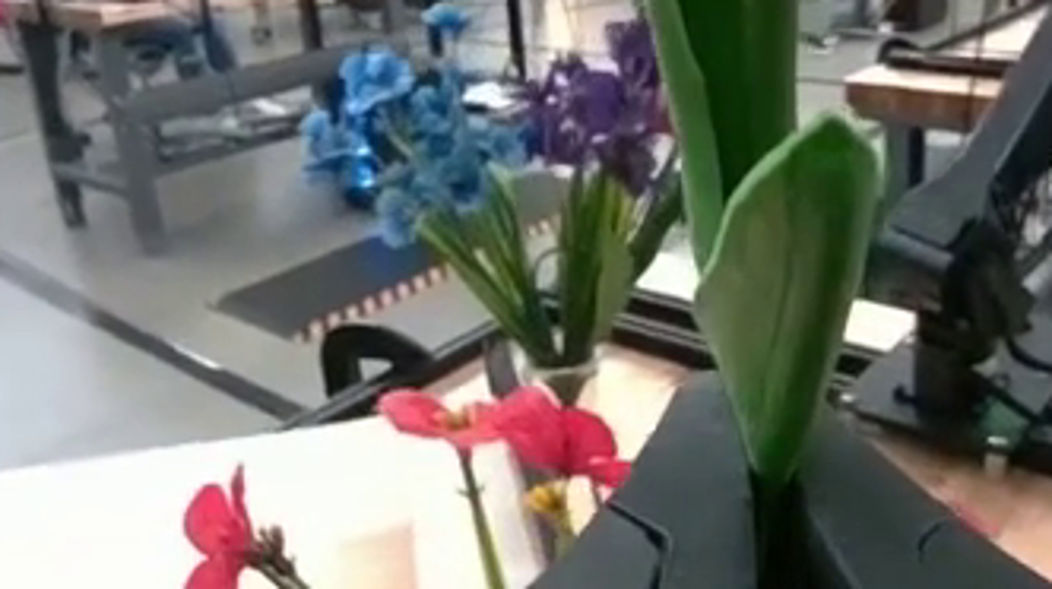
Could you tell me the width of the leaf?

roughly 1.3 cm

